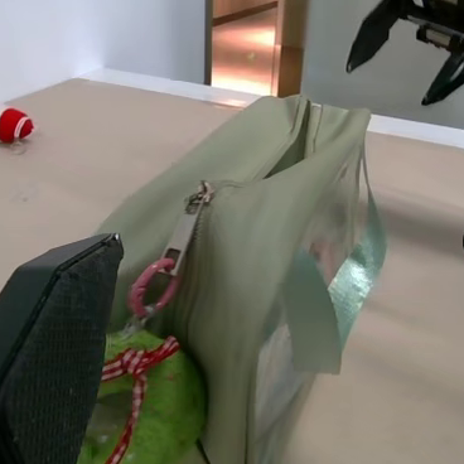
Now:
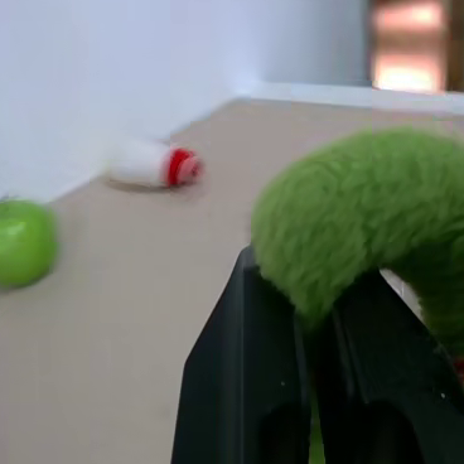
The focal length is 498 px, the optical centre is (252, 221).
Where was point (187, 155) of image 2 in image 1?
[21, 116]
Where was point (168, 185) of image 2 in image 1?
[0, 141]
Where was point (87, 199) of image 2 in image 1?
out of view
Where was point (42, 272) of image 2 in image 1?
out of view
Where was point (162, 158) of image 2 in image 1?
out of view
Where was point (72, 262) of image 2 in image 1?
out of view
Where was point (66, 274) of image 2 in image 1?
out of view
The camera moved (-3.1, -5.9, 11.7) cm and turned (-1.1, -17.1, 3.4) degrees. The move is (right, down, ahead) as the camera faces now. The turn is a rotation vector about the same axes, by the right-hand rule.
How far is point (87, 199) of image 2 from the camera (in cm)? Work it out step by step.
Same point in image 1: out of view, so can't triangulate
Depth: about 56.8 cm
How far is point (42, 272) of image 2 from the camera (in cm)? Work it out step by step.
Same point in image 1: out of view, so can't triangulate
Depth: about 44.0 cm
